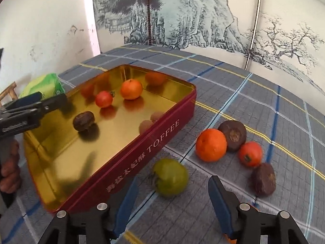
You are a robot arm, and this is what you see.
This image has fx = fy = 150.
[request] I'm about to grab the green fruit at pixel (171,177). How wide is it, in mm? Roughly is fine. Spell it out.
[reply] thirty-three millimetres
[request] For this image, determine the depth of the toffee tin at pixel (148,144). Give it in mm. Roughly is fine. Spell it out.
[reply] one hundred fifty-four millimetres
[request] The checked tablecloth at pixel (279,111) is how far from the camera, in mm? Roughly is fine. Spell it out.
[reply] two hundred fifty-nine millimetres
